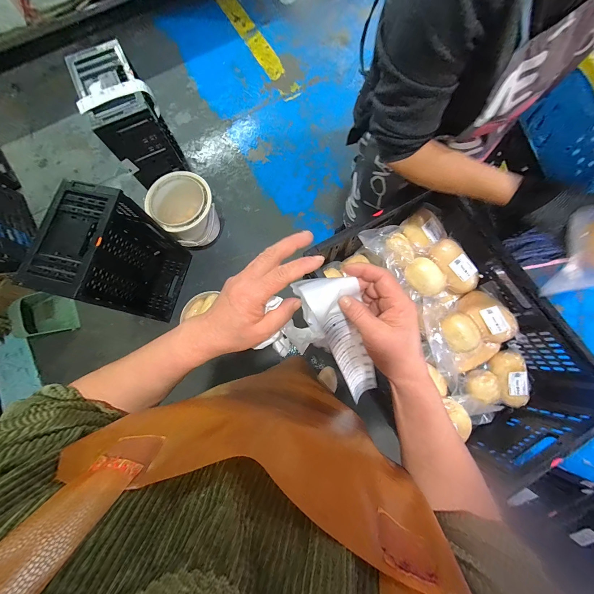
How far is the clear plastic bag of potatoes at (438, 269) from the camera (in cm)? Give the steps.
Edges: (394, 263), (477, 270)
Real size ≈ 20.4 cm
Size in pixels = √((477 - 394)² + (270 - 263)²) = 83 px
Focal length ≈ 260 px
Distance from the camera = focal length × real size / size in pixels = 260 × 20.4 / 83 = 63.9 cm
